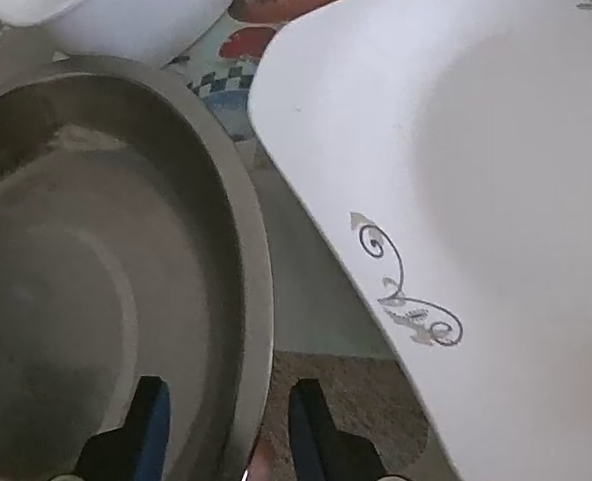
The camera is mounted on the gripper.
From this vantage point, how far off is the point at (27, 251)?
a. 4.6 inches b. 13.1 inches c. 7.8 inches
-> c
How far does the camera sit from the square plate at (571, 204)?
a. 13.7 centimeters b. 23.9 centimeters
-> a
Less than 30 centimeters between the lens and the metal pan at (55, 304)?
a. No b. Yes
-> b
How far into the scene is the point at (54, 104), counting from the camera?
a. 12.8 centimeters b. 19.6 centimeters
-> b
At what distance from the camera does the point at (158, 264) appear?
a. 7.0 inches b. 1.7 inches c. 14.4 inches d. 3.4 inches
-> a
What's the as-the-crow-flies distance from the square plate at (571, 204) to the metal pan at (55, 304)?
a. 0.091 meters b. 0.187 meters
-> b
